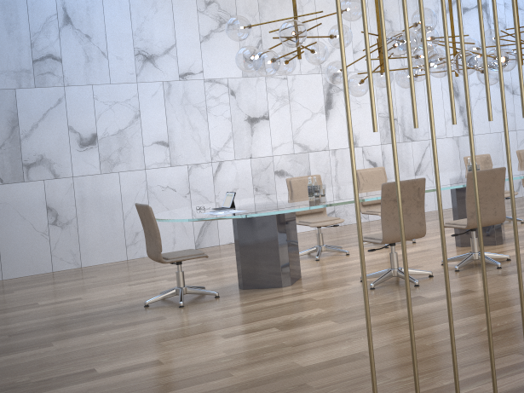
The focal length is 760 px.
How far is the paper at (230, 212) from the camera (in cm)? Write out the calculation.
Opposite edges: (206, 212), (249, 212)
True span ≈ 40.2 cm
Span in the image = 249 - 206 = 43 px
Depth = focal length * true span / span in the image = 760 * 40.2 / 43 = 710.5 cm
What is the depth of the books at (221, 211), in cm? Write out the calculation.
Opposite edges: (206, 212), (237, 210)
True span ≈ 29.5 cm
Span in the image = sqrt((237 - 206)^2 + (212 - 210)^2) = 31 px
Depth = focal length * true span / span in the image = 760 * 29.5 / 31 = 723.2 cm
